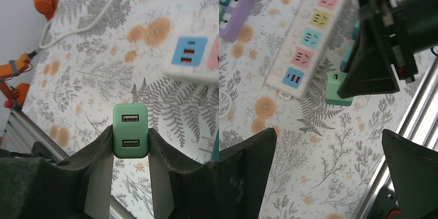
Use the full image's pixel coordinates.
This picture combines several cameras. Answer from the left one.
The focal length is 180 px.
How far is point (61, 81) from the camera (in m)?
0.409
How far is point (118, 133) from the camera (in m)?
0.127
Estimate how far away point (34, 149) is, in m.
0.408
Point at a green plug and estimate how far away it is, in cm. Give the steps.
Position in the image: (130, 119)
Edge pixels: (130, 103), (131, 158)
Size in the image = sqrt((131 - 130)^2 + (158 - 103)^2) = 55 px
Actual size: about 3.9 cm
Depth = focal length * actual size / size in the image = 180 * 3.9 / 55 = 12.8 cm
